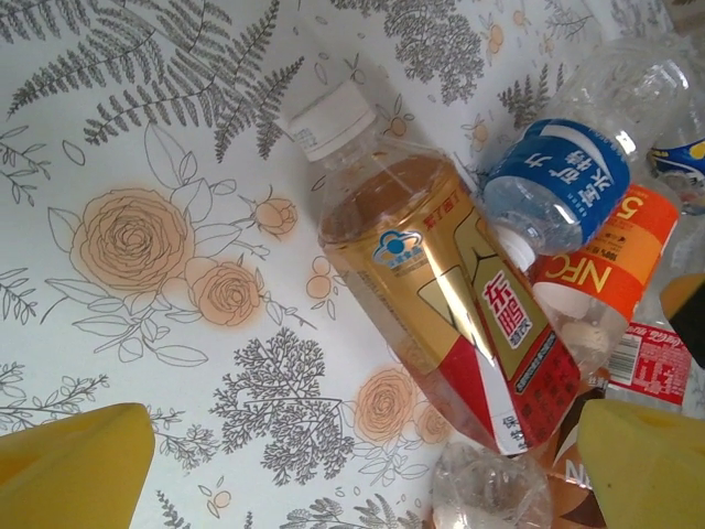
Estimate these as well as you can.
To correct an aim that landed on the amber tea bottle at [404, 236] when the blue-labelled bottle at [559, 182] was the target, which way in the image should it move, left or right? right
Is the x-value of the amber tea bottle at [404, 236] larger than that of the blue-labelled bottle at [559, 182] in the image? no
